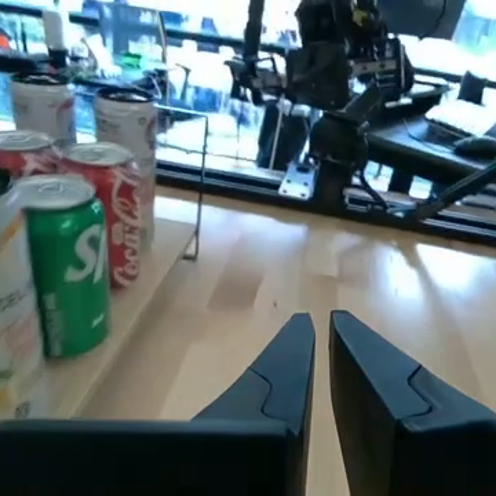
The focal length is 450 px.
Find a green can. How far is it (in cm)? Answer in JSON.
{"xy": [62, 204], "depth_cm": 27.8}
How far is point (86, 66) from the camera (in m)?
2.06
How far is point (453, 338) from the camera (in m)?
0.49
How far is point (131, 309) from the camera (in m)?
0.39
